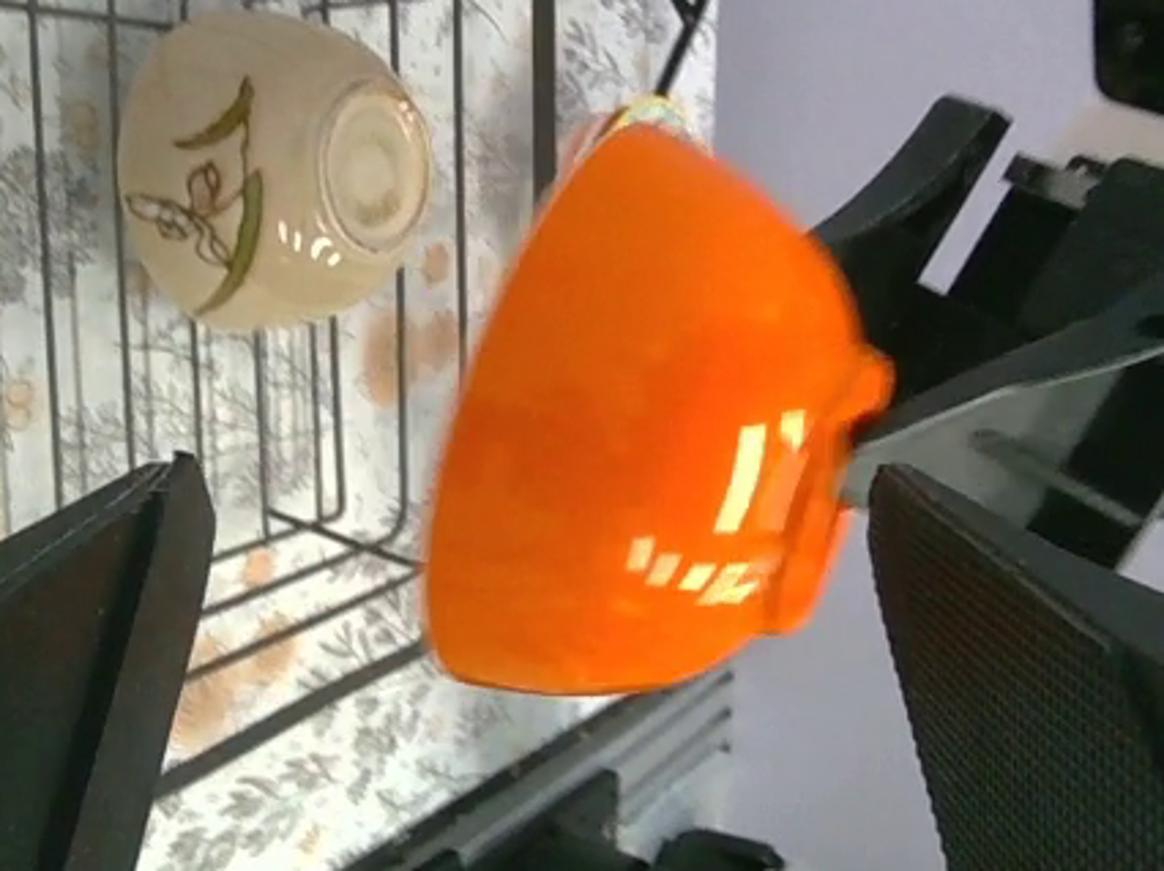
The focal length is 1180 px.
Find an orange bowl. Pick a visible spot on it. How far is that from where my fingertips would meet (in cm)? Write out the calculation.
Where the fingertips would meet: pixel (529, 472), depth: about 14.9 cm
Orange bowl: pixel (681, 378), depth: about 19.3 cm
Forward = object depth - fingertip depth = 19.3 - 14.9 = 4.4 cm
Right of the fingertips: about 2.4 cm
Down from the fingertips: about -1.0 cm
Straight-line distance = sqrt(forward^2 + right^2 + down^2) = sqrt(4.4^2 + 2.4^2 + (-1.0)^2) = 5.1 cm
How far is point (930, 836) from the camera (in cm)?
88.7
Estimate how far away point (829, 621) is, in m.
0.918
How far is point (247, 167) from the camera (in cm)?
37.2
